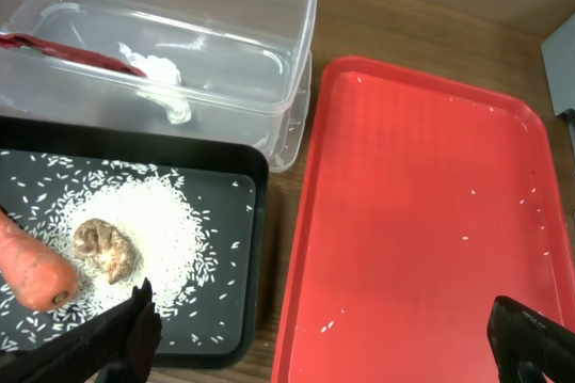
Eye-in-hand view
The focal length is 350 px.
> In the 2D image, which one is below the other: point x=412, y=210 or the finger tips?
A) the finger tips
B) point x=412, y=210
A
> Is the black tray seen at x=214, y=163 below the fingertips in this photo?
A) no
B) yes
A
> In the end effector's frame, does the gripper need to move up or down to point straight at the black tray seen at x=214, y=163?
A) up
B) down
B
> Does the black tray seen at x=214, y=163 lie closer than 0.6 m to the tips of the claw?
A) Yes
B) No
A
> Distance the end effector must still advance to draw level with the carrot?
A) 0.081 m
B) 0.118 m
B
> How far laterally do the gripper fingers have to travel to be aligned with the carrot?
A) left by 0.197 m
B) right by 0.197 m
A
